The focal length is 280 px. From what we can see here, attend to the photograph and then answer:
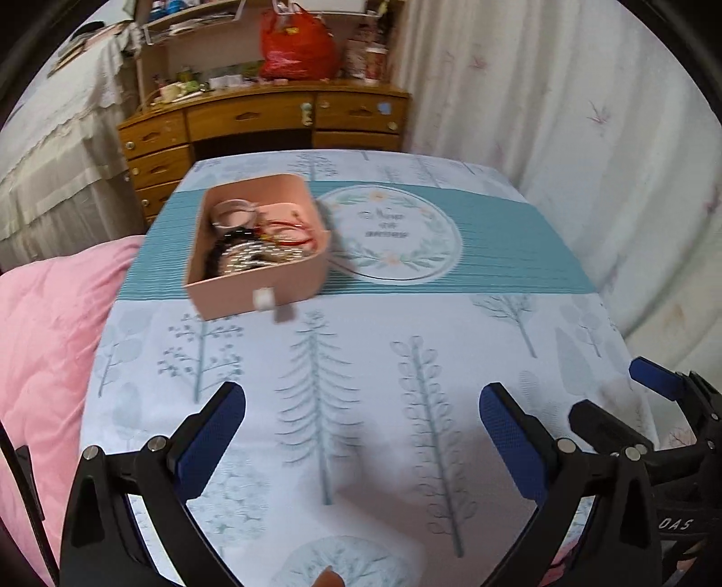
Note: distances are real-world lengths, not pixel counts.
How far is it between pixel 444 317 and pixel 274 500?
0.218 metres

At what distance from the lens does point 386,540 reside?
14.1cm

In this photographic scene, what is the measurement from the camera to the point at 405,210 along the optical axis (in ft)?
1.211

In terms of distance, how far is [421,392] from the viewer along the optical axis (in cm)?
21.4

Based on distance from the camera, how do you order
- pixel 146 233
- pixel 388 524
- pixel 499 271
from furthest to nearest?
pixel 146 233, pixel 499 271, pixel 388 524

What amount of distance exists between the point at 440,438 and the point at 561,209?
0.457m

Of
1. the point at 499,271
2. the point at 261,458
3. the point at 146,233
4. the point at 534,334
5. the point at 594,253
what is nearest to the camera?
the point at 261,458

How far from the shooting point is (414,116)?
0.820 m

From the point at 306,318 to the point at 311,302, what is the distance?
0.019 metres

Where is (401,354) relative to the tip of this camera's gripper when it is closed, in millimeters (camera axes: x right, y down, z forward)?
(36, 6, 103)

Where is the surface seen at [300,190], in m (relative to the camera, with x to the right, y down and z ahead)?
(-0.076, -0.148, 0.329)

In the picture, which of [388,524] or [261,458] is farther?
[261,458]

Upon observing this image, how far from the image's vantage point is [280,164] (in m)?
0.431

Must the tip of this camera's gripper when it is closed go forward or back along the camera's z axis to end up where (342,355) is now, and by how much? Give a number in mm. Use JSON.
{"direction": "forward", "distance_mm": 97}

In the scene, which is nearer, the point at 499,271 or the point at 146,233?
the point at 499,271

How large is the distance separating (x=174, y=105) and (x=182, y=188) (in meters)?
0.721

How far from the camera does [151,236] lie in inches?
11.67

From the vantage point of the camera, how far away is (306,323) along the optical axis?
0.242m

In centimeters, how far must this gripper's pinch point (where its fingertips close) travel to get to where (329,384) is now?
8.9

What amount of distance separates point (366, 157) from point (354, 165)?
0.177ft

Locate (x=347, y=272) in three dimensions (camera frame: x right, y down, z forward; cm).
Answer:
(-1.3, -3.5, 28.5)

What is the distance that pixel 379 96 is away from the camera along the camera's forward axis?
2.610 ft

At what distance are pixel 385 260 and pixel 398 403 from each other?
0.157 meters

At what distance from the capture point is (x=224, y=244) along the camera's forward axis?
0.279 meters

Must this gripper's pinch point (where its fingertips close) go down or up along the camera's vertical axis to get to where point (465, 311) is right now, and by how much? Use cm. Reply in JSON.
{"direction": "up", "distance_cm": 2.9}

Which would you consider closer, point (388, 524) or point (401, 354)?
point (388, 524)

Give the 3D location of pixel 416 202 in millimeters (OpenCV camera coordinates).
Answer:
(84, -153, 386)
